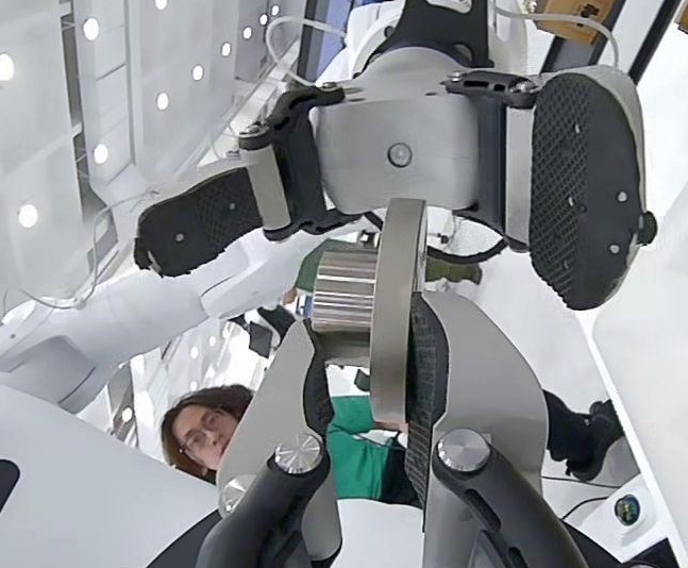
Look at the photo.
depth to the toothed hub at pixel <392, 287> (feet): 0.4
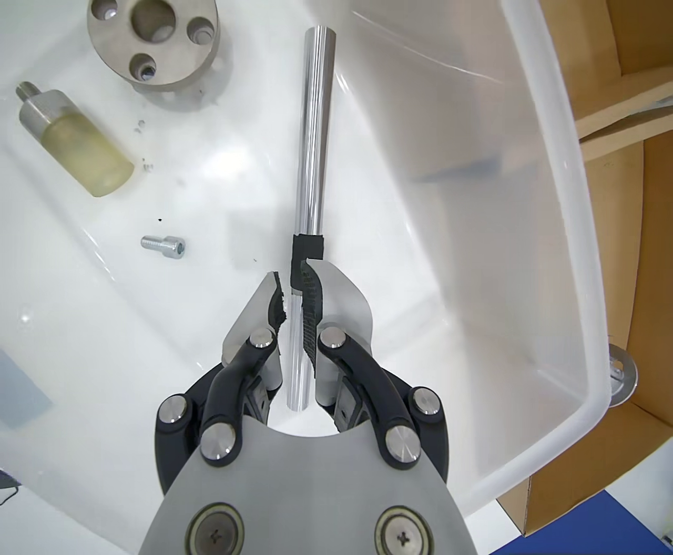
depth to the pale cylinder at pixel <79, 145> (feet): 0.4
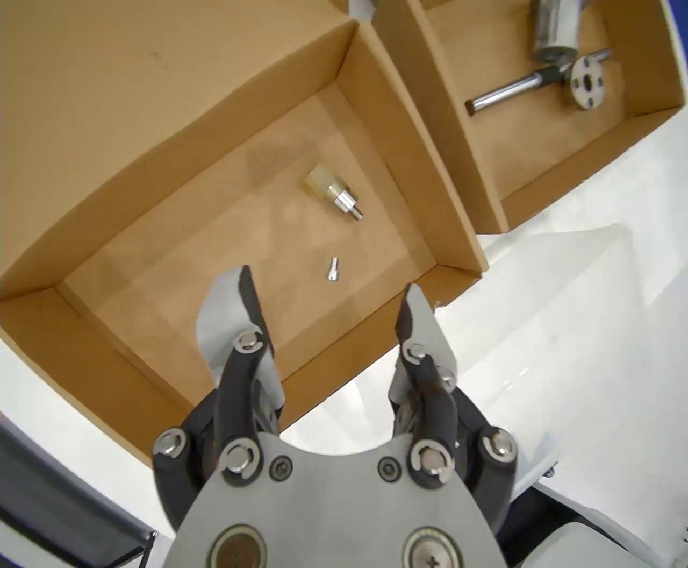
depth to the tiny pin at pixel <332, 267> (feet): 0.8
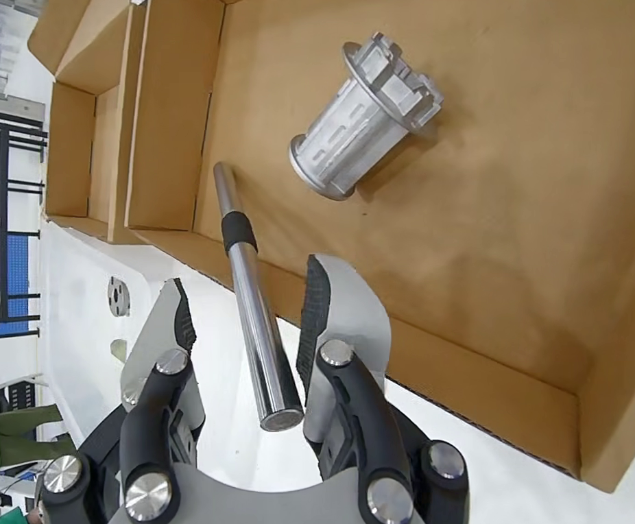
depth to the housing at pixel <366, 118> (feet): 0.5
